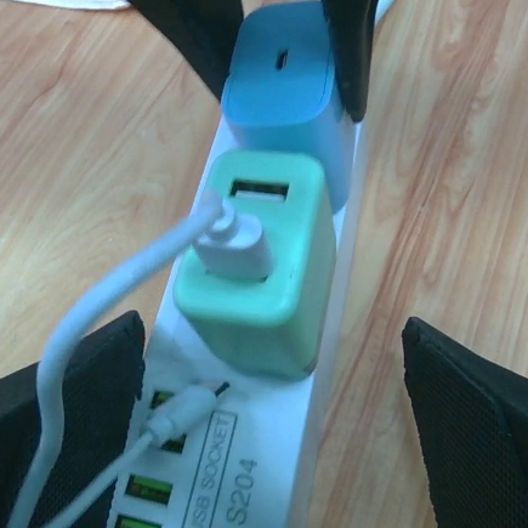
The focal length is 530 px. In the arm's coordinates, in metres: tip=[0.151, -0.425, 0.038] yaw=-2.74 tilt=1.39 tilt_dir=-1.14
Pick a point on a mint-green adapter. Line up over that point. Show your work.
Mint-green adapter: at (255, 318)
Going straight down, the gripper lands at: (274, 325)
Error right in the picture ≈ 0.006 m (measured parallel to the ground, though from here the point appears left of the landing spot)
Error up in the picture ≈ -0.019 m
Picture right, in the arm's axes = (cos(yaw), sin(yaw)) = (cos(-2.74), sin(-2.74)) = (-0.920, -0.391)
Picture up, in the arm's axes = (-sin(yaw), cos(yaw)) = (0.391, -0.920)
Move = error right × picture right + error up × picture up = 0.006 × (-0.920, -0.391) + (-0.019) × (0.391, -0.920) = (-0.013, 0.015) m
Goal = tip + move = (0.151, -0.425) + (-0.013, 0.015) = (0.138, -0.410) m
Distance to move = √((-0.013)² + 0.015²) = 0.01985 m
Already lined up (within 0.02 m)? 0.01985 < 0.02, so yes
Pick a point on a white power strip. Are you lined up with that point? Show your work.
White power strip: at (223, 486)
Going straight down, the gripper lands at: (274, 325)
Error right in the picture ≈ -0.011 m
Error up in the picture ≈ -0.043 m
Picture right, in the arm's axes = (cos(yaw), sin(yaw)) = (cos(-2.74), sin(-2.74)) = (-0.920, -0.391)
Picture up, in the arm's axes = (-sin(yaw), cos(yaw)) = (0.391, -0.920)
Move = error right × picture right + error up × picture up = -0.011 × (-0.920, -0.391) + (-0.043) × (0.391, -0.920) = (-0.007, 0.044) m
Goal = tip + move = (0.151, -0.425) + (-0.007, 0.044) = (0.144, -0.381) m
Distance to move = √((-0.007)² + 0.044²) = 0.045 m
Lined up (within 0.02 m)? 0.045 ≥ 0.02, so no
